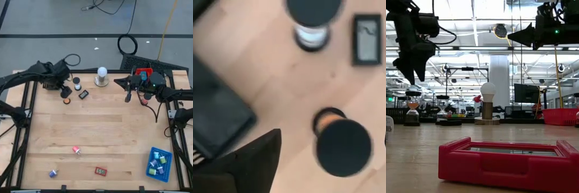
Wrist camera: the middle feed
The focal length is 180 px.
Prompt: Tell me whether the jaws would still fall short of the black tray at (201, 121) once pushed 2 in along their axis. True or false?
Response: true

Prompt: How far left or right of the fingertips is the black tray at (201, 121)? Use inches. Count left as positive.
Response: 6.2

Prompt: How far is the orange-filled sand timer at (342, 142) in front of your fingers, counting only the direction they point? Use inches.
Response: 0.9

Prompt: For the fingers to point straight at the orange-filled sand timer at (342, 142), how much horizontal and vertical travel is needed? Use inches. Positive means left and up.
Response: [-0.4, -0.8]

